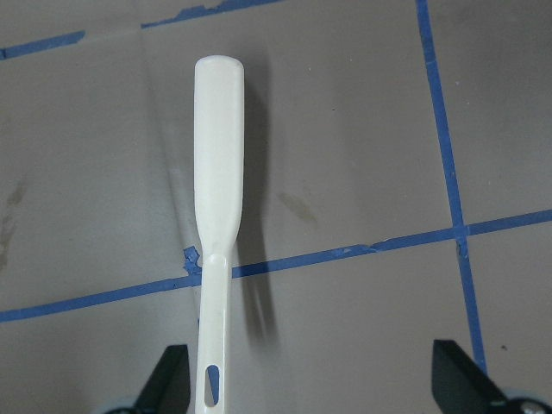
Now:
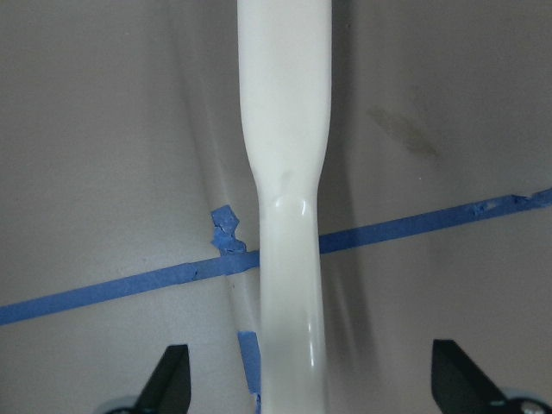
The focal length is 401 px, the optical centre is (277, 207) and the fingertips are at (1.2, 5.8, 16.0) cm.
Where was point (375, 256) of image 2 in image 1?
[279, 278]
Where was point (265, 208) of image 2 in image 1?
[204, 259]
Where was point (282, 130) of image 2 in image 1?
[213, 220]
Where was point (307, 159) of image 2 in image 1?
[227, 234]
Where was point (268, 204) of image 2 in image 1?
[206, 258]
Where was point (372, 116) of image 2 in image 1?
[278, 197]
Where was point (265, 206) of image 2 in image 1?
[204, 258]
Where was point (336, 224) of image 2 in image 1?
[256, 259]
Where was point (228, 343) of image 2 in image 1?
[192, 326]
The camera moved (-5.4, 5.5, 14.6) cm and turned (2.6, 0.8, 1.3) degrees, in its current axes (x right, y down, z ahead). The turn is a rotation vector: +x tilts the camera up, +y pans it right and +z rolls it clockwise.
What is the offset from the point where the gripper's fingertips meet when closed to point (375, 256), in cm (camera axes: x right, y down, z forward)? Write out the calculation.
Match in image 1: (279, 278)
Lens distortion: small
Without the rotation = (279, 278) rotated by (-2.6, -0.8, -1.3) degrees = (275, 297)
Disparity in x = 275 - 375 = -100 px
Pixels from centre = 275 - 277 = -2 px
Depth = (focal length * move right - pixels from centre * move ahead) / disparity = (401 * (-5.4) - (-2) * 14.6) / (-100) = (-2165.4 - (-29.2)) / (-100) = -2136.2 / (-100) = 21.4 cm
Right of the camera = (x - centre x) * depth / focal length = (375 - 277) * 21.4 / 401 = 5.2 cm
Down from the camera = (y - centre y) * depth / focal length = (256 - 207) * 21.4 / 401 = 2.6 cm
Offset = (right, down, depth) - fingertips = (5.2, 2.6, 21.4) - (1.2, 5.8, 16.0) = (4.0, -3.2, 5.4) cm
If I closed now, would that point be between the fingertips? no
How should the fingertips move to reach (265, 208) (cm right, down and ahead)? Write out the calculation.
Match in image 1: (204, 259)
Lens distortion: small
Without the rotation = (204, 259) rotated by (-2.6, -0.8, -1.3) degrees = (199, 280)
Disparity in y = 280 - 208 = 72 px
Pixels from centre = 280 - 207 = 73 px
Depth = (focal length * move down - pixels from centre * move ahead) / disparity = (401 * 5.5 - 73 * 14.6) / 72 = (2205.5 - 1065.8) / 72 = 1139.7 / 72 = 15.8 cm
Right of the camera = (x - centre x) * depth / focal length = (265 - 277) * 15.8 / 401 = -0.5 cm
Down from the camera = (y - centre y) * depth / focal length = (208 - 207) * 15.8 / 401 = 0.0 cm
Offset = (right, down, depth) - fingertips = (-0.5, 0.0, 15.8) - (1.2, 5.8, 16.0) = (-1.7, -5.8, -0.2) cm
If I closed now, would that point be between the fingertips? no
